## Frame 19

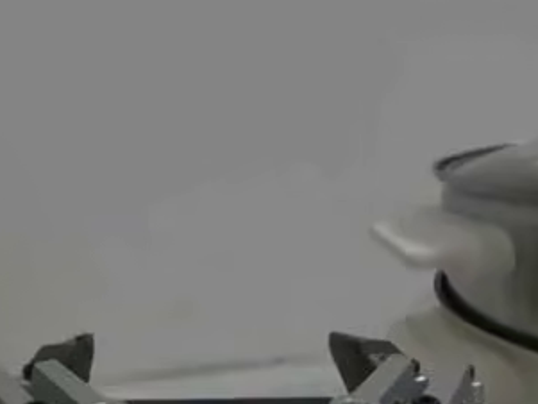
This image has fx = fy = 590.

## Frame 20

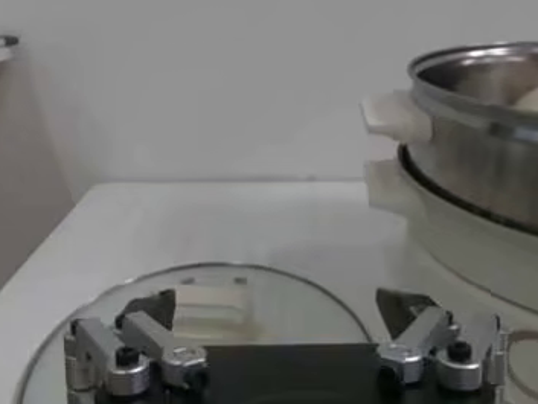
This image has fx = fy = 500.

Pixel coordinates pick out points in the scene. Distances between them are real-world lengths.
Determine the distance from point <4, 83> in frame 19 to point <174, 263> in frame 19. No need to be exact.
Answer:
Point <174, 263> in frame 19 lies at a distance from point <4, 83> in frame 19 of about 10 inches.
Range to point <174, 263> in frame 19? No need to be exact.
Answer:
The distance from the camera to point <174, 263> in frame 19 is 24 inches.
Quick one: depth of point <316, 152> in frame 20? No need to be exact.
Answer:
Point <316, 152> in frame 20 appears at a camera distance of 29 inches.
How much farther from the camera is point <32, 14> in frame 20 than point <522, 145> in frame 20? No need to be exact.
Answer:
The difference in camera distance, point <32, 14> in frame 20 minus point <522, 145> in frame 20, is 14 inches.
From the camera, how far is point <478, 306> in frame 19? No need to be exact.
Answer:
From the lens, point <478, 306> in frame 19 is about 12 inches away.
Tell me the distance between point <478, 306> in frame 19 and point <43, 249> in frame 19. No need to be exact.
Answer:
In the real scene, point <478, 306> in frame 19 and point <43, 249> in frame 19 are separated by 17 inches, point to point.
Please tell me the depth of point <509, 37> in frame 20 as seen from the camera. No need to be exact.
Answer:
Relative to the camera, point <509, 37> in frame 20 sits at a depth of 26 inches.
